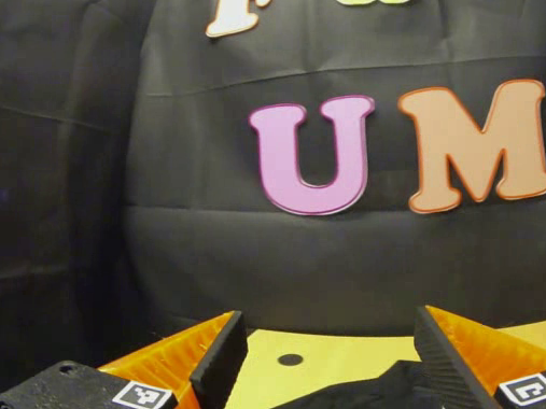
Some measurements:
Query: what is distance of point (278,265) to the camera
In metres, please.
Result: 0.769 meters
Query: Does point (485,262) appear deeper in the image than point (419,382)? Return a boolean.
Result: true
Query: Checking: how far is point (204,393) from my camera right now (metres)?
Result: 0.101 meters
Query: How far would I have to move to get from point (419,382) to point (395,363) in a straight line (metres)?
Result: 0.072 meters
